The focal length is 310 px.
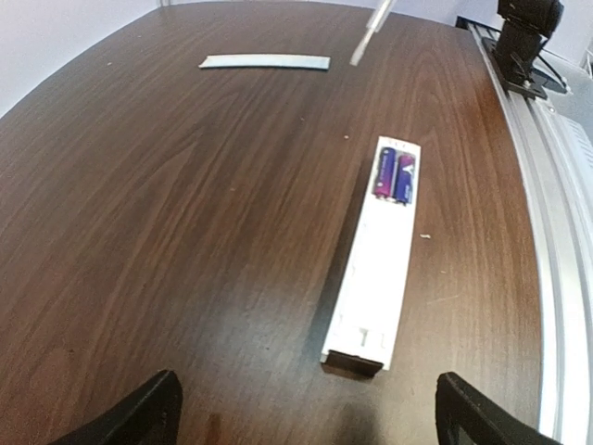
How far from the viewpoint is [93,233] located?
0.186 meters

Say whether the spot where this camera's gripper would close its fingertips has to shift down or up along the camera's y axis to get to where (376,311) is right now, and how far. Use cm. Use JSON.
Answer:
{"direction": "up", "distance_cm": 1.8}

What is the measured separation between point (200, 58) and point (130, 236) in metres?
0.273

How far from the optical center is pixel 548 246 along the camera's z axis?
178 millimetres

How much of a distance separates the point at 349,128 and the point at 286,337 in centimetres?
17.4

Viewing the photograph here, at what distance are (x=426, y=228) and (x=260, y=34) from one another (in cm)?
36.9

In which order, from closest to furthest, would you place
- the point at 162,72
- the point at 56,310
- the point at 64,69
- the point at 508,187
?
the point at 56,310 → the point at 508,187 → the point at 162,72 → the point at 64,69

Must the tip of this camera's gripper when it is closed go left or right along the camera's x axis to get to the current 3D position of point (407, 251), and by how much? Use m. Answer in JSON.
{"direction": "right", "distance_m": 0.051}

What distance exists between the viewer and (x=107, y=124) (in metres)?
0.264

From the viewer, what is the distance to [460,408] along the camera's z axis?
74 millimetres

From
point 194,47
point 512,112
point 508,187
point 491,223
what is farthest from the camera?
point 194,47

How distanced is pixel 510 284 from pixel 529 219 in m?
0.065

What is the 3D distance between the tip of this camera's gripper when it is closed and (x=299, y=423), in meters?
0.047

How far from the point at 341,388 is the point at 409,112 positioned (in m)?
0.237

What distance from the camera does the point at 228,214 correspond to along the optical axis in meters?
0.194

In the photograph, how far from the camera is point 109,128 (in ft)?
0.851

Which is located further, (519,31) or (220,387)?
(519,31)

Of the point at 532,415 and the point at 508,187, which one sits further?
the point at 508,187

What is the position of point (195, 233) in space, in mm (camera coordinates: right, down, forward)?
(-68, 1, 185)

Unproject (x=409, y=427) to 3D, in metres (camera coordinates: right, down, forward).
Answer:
(0.049, 0.092, 0.121)

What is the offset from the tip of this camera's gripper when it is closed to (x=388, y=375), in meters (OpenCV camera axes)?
(0.040, 0.017, 0.044)

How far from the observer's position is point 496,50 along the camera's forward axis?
34.6 cm

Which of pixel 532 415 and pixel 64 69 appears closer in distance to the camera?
pixel 532 415

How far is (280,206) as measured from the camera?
0.648ft

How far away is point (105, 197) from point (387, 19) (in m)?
0.509

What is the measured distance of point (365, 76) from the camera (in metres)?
0.303

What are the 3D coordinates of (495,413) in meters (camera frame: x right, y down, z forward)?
(0.050, 0.048, 0.062)
